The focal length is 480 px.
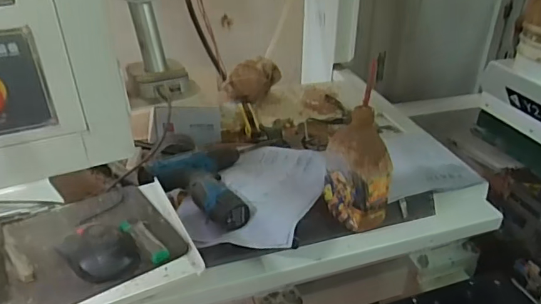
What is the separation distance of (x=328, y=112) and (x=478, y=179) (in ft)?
1.26

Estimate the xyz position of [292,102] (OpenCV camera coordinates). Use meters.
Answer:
(0.057, -0.122, 1.191)

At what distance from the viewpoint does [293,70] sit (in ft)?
5.28

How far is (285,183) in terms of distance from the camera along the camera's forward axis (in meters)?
0.82

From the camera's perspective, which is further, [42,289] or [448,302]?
[448,302]

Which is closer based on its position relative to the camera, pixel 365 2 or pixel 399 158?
pixel 399 158

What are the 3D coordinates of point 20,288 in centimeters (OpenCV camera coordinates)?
(-26.1, 14.6, 53.0)

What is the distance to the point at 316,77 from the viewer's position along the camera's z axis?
1.52m

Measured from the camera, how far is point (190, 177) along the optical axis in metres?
0.78

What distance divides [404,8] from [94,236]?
4.626ft

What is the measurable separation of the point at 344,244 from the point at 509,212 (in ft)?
1.84

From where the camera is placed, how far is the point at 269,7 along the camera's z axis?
8.719 ft

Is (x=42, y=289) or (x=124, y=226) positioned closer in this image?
(x=42, y=289)

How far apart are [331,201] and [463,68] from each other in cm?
143.9

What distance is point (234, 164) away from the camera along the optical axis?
35.41 inches

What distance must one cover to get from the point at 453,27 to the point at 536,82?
120.1cm

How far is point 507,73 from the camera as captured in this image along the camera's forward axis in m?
0.95

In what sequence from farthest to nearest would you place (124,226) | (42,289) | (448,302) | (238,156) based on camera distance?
1. (238,156)
2. (448,302)
3. (124,226)
4. (42,289)

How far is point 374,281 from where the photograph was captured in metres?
1.18

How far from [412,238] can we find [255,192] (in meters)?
0.27

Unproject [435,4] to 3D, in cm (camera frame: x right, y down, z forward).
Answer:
(70.8, -63.1, 201.6)

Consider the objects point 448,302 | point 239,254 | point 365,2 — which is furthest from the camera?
point 365,2

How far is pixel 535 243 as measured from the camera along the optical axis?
1007mm
